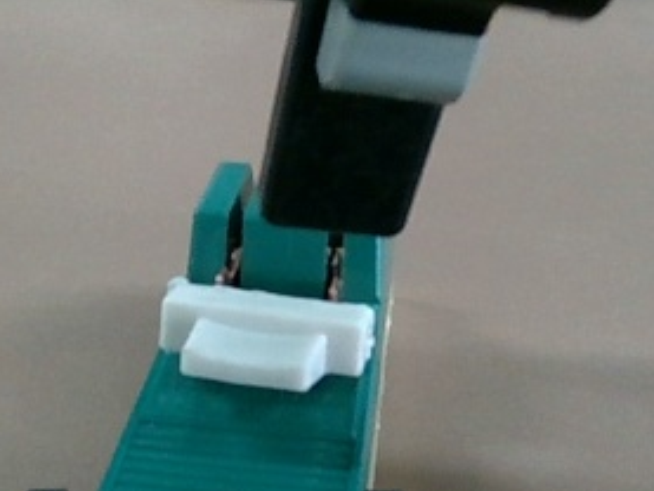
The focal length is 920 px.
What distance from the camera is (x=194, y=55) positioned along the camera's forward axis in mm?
438

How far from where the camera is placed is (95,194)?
12.06 inches

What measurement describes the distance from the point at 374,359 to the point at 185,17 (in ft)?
1.175

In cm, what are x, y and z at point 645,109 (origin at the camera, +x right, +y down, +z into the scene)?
(13.0, -5.6, 37.9)

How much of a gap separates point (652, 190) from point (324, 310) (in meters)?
0.188

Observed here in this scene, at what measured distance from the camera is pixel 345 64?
11.9 centimetres

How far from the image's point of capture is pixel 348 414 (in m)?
0.163

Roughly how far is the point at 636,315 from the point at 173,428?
0.459ft

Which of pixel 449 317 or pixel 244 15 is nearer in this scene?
pixel 449 317

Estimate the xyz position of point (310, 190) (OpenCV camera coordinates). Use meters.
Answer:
(-0.003, -0.010, 0.157)

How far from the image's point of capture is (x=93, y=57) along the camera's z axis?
43.3 centimetres

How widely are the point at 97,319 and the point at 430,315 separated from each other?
89 millimetres

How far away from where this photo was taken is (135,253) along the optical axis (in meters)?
0.273

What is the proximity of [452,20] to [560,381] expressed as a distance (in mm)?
129

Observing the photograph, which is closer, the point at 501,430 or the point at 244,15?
the point at 501,430

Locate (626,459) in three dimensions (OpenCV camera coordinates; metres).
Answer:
(0.064, 0.046, 0.199)

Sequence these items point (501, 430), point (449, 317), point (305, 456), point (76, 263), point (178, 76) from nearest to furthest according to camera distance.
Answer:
point (305, 456), point (501, 430), point (449, 317), point (76, 263), point (178, 76)

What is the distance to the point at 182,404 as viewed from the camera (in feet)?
0.543

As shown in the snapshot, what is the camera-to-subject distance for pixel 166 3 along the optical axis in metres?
0.518

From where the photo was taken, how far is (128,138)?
1.147 feet

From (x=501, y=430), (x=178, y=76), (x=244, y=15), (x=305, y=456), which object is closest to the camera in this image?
(x=305, y=456)

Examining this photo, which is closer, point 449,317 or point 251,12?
point 449,317
